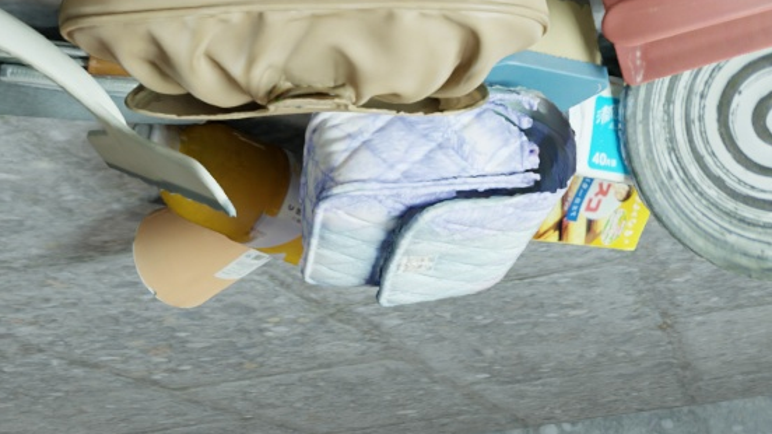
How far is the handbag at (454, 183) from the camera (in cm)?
70.7
